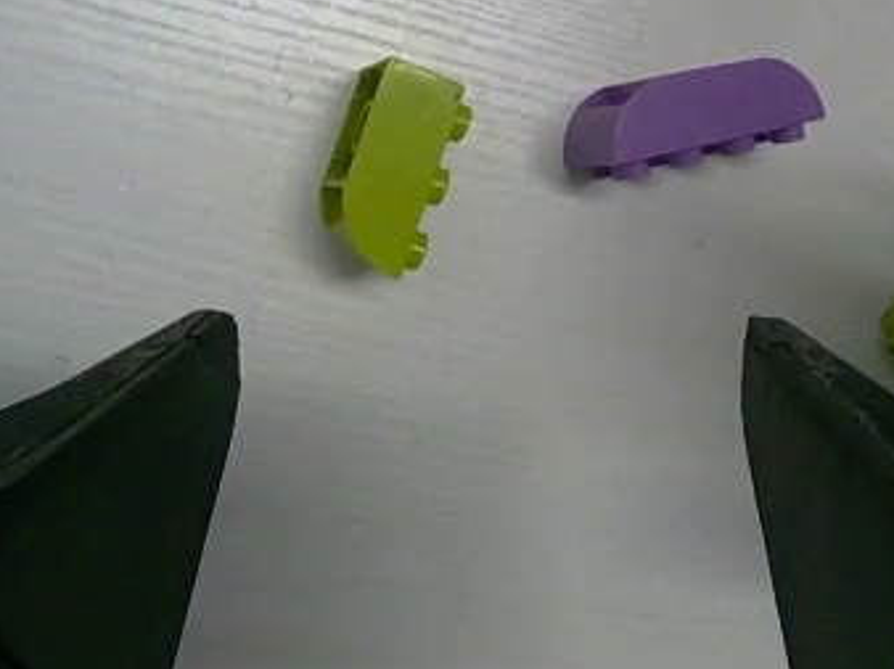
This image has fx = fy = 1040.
If the robot clears objects from right to left in the image, which does it pick first, the lime brick seen at 395,165 or the purple curved brick seen at 694,120?
1) the purple curved brick
2) the lime brick
-> 1
Should a centred tool travel towards or away from the right side of the frame to grab the purple curved brick seen at 694,120?
1) towards
2) away from
-> 1
